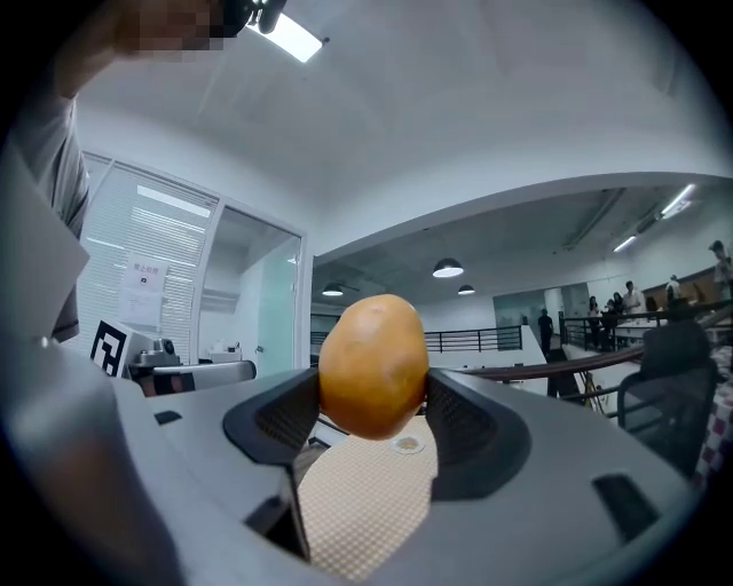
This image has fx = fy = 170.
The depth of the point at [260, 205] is 149.6 centimeters.
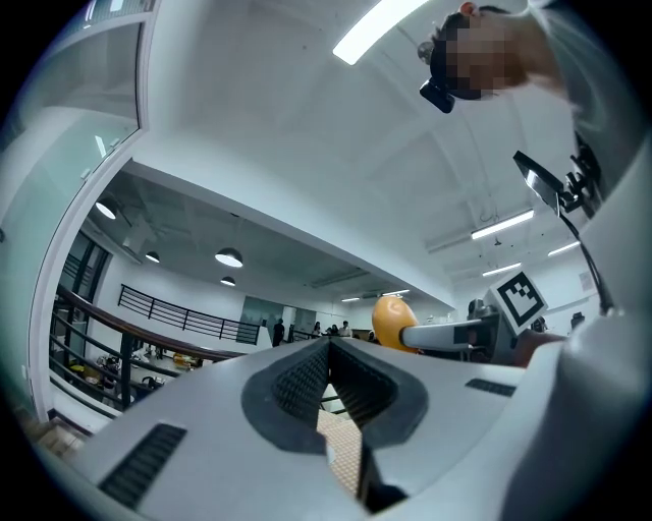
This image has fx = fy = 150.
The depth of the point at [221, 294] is 553.8 centimeters.
